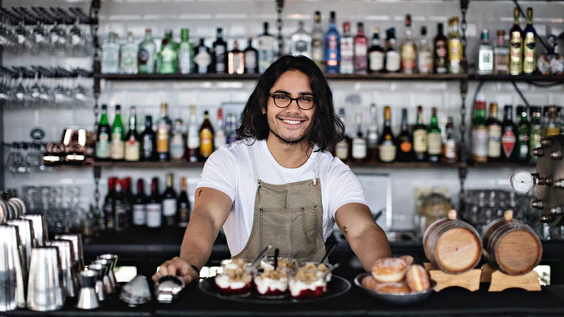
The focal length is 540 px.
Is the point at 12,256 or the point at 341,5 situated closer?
the point at 12,256

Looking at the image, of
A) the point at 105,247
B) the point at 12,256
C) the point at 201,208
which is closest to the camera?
the point at 12,256

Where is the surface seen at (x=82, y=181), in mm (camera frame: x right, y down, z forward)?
(-1158, 135, 3111)

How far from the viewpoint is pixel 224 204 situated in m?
1.66

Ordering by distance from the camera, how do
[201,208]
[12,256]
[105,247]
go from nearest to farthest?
1. [12,256]
2. [201,208]
3. [105,247]

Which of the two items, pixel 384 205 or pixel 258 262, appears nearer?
pixel 258 262

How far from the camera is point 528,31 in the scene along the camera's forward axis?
2871mm

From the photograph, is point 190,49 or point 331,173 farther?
point 190,49

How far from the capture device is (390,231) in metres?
3.01

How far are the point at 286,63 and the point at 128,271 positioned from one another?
1.43 m

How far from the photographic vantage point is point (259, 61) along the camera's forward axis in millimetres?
2861

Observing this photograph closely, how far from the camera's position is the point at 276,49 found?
2.97 m

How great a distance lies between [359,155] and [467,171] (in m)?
0.68

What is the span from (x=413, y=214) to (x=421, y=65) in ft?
2.80

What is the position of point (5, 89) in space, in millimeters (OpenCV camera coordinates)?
(-1396, -346, 2701)

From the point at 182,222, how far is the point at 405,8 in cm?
174

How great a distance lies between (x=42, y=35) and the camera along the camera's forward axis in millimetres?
2639

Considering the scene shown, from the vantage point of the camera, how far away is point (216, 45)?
2932 mm

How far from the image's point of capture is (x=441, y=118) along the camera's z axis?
3.05 meters

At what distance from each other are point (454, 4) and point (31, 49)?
2430 millimetres

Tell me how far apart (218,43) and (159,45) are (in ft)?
1.22

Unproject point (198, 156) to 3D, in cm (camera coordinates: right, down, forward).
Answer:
(-45, -1, 291)

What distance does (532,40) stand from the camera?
2.78 m
